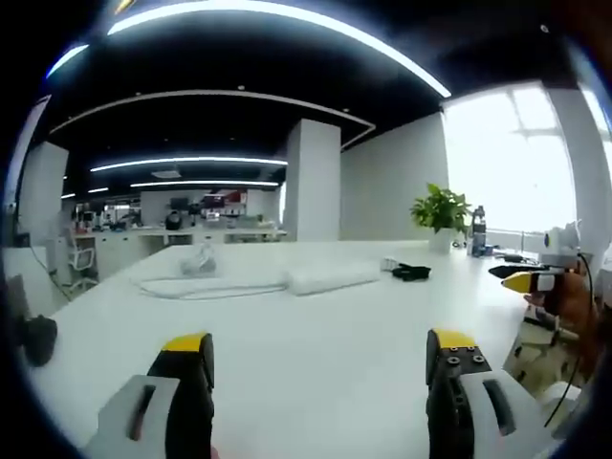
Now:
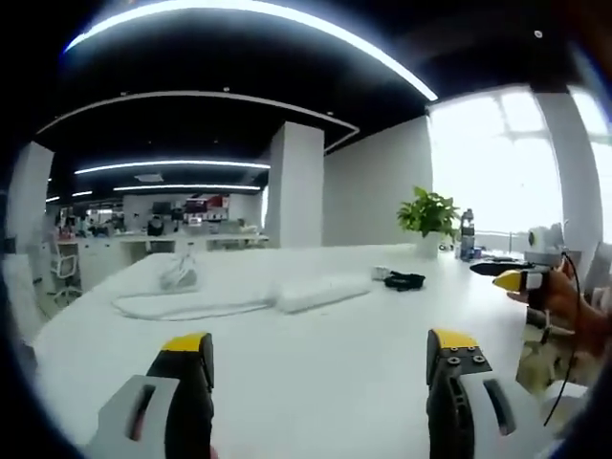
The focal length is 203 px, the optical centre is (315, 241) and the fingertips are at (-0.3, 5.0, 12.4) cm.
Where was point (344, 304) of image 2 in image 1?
[353, 290]
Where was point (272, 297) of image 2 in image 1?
[285, 282]
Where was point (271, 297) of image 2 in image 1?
[284, 282]
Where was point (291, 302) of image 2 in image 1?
[302, 286]
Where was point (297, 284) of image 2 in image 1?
[309, 271]
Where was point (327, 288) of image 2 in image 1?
[337, 275]
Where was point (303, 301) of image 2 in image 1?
[314, 286]
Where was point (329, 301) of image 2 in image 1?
[339, 287]
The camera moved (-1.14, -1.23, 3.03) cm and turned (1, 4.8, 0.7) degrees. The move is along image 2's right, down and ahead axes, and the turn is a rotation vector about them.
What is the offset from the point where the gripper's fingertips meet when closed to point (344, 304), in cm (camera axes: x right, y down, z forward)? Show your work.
Match in image 1: (353, 290)
Lens distortion: too large to triangulate
Depth ≈ 31.8 cm
Right of the camera ≈ 4.8 cm
Down from the camera ≈ 10.4 cm
Offset = (right, down, depth) - fingertips = (4.8, 10.4, 31.8) - (-0.3, 5.0, 12.4) = (5.1, 5.4, 19.4) cm
Is that point where the fingertips would close? no
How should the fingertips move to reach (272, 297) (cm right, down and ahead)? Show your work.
Match in image 1: (285, 282)
Lens distortion: too large to triangulate
Depth ≈ 32.0 cm
Right of the camera ≈ -7.1 cm
Down from the camera ≈ 9.3 cm
Offset = (right, down, depth) - fingertips = (-7.1, 9.3, 32.0) - (-0.3, 5.0, 12.4) = (-6.8, 4.3, 19.6) cm
Is that point where the fingertips would close? no
